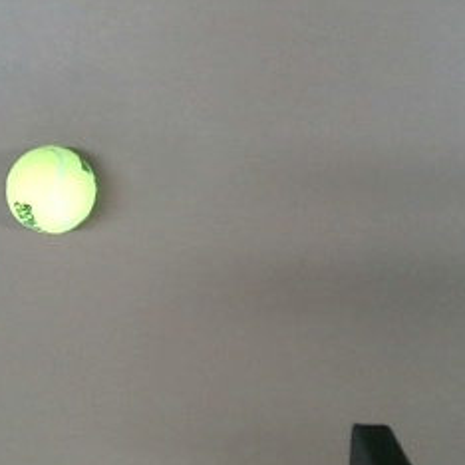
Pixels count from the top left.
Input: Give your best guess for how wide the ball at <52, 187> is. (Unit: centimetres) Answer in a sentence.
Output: I'd estimate 6.8 centimetres.
